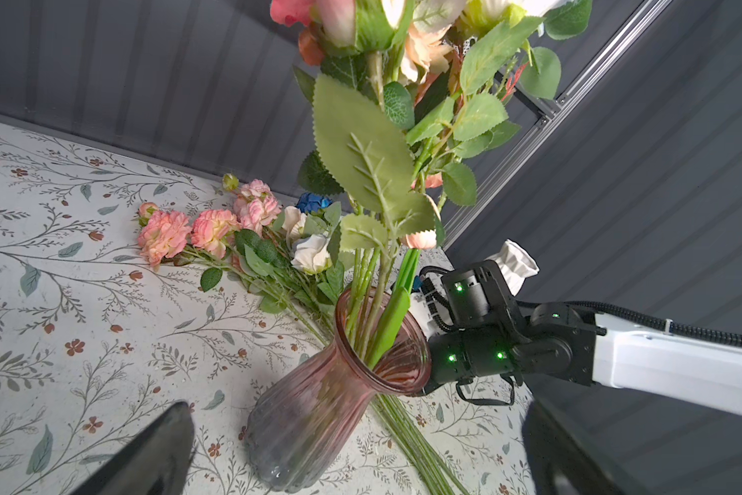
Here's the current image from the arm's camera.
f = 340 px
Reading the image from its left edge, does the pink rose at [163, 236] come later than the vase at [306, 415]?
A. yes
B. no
B.
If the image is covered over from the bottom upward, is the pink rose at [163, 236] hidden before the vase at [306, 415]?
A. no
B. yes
A.
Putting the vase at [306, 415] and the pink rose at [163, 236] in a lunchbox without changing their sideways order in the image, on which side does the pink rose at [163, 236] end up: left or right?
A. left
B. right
A.
